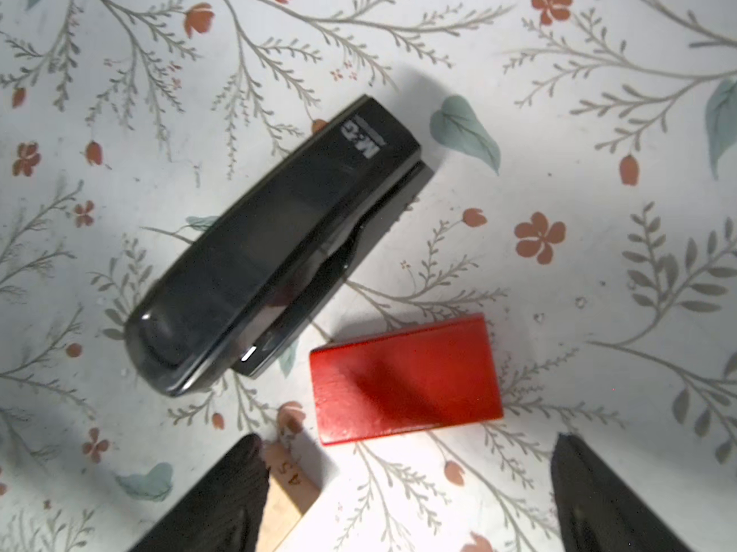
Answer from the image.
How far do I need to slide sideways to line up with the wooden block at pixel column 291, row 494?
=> Left by 1.6 in
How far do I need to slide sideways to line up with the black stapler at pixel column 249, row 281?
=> Left by 1.8 in
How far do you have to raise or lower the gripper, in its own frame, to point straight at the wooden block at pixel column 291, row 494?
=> Down by 1.6 in
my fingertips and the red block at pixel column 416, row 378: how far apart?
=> Approximately 1.1 in
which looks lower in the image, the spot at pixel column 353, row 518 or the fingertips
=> The spot at pixel column 353, row 518
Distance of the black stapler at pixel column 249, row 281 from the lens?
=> Approximately 4.1 in
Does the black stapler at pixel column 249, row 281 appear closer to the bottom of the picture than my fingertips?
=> No
